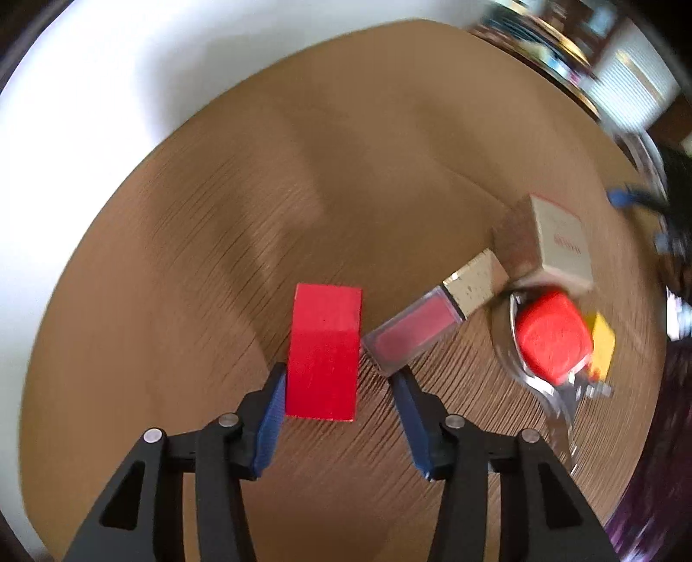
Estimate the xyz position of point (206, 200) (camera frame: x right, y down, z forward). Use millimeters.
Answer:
(-87, -60, 144)

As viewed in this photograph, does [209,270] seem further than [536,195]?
No

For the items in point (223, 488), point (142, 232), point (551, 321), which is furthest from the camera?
point (142, 232)

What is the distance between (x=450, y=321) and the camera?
4.40 inches

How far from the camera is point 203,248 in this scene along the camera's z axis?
13.6 cm

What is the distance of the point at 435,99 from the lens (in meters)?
0.179

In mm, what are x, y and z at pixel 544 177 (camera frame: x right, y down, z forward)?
(176, -103, 164)

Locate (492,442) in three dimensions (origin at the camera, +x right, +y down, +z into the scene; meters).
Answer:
(0.049, 0.048, 0.067)

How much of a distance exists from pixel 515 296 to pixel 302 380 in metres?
0.118

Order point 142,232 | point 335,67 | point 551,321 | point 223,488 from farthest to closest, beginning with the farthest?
point 335,67
point 142,232
point 551,321
point 223,488

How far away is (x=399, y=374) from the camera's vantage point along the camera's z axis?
0.350 feet

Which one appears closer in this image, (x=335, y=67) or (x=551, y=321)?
(x=551, y=321)

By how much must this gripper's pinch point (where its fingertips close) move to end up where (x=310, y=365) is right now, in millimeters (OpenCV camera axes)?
(-14, -4, -20)

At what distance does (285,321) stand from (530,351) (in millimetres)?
128

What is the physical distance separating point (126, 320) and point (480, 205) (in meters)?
0.238

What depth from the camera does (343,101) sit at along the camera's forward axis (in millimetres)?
171

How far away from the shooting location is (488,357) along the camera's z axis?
0.412 feet

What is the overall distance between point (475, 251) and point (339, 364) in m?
0.101

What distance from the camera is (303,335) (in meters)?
0.114

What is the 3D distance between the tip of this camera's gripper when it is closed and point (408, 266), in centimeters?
6.1

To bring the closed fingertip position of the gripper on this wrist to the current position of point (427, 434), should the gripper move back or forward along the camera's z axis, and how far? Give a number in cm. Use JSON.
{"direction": "back", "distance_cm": 5.9}

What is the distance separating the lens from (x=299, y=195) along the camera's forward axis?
5.74 inches

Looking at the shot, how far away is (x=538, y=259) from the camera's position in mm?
104

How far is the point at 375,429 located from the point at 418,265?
8.8 centimetres

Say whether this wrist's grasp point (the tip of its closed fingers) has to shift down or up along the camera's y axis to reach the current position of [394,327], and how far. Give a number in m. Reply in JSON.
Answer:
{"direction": "up", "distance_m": 0.021}

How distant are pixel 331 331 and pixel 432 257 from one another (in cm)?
7.0

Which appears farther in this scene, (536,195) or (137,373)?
(536,195)
